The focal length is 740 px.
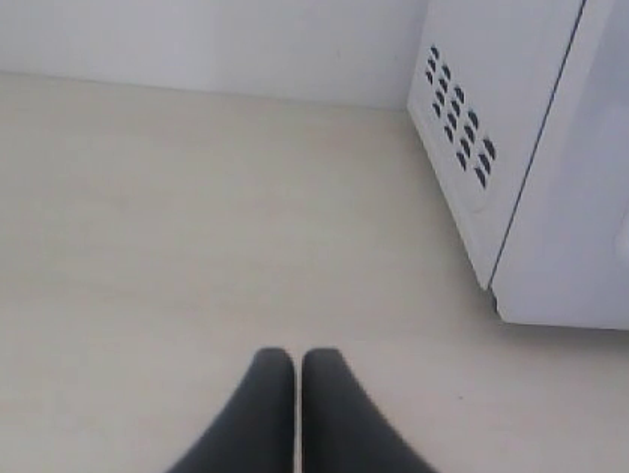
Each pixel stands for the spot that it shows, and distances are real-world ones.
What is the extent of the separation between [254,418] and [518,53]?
370mm

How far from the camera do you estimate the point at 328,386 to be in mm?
98

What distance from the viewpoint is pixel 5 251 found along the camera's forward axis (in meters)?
0.443

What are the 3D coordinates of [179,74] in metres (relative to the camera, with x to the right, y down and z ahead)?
(-0.121, -0.145, 0.660)

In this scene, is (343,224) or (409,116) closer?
(343,224)

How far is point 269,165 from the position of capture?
575 millimetres

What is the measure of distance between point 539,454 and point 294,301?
0.157 metres

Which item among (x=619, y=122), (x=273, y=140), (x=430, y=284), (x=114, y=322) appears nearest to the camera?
(x=619, y=122)

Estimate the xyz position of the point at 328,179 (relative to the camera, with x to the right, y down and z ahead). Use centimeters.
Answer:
(1.0, -4.4, 56.9)

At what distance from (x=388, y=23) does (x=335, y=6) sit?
48mm

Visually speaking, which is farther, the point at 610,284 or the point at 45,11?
the point at 45,11

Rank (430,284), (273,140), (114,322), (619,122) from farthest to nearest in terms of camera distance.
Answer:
(273,140) → (430,284) → (114,322) → (619,122)

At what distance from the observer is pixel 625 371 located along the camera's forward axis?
417 mm

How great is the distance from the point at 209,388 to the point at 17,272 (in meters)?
0.145

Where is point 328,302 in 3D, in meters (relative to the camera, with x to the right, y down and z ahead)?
(0.008, 0.039, 0.438)

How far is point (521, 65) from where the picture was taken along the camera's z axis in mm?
409

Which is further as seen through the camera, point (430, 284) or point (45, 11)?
point (45, 11)

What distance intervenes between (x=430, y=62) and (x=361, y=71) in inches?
3.10

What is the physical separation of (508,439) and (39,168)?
0.367 metres

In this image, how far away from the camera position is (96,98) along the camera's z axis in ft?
2.117

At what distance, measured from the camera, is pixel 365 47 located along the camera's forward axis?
0.649 metres

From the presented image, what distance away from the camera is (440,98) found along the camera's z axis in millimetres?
568

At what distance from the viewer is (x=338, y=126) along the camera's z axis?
651 millimetres
